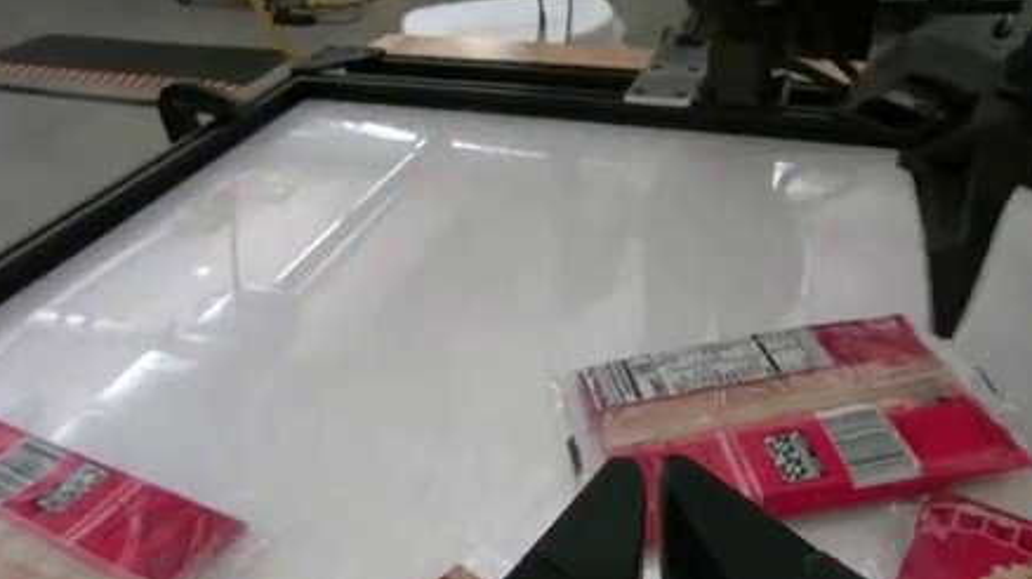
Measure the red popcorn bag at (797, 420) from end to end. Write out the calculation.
Actual span ≈ 16.5 cm
Endpoints: (575, 460), (970, 390)
Span in the image = √((970 - 575)² + (460 - 390)²) = 401 px
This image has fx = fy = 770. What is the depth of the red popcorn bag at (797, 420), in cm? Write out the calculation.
Distance = focal length × actual span / span in the image = 770 × 16.5 / 401 = 31.7 cm
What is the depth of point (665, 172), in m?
0.51
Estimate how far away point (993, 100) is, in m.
0.27
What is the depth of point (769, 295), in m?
0.39
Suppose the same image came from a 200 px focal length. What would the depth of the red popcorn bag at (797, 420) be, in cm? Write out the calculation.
Distance = focal length × actual span / span in the image = 200 × 16.5 / 401 = 8.2 cm
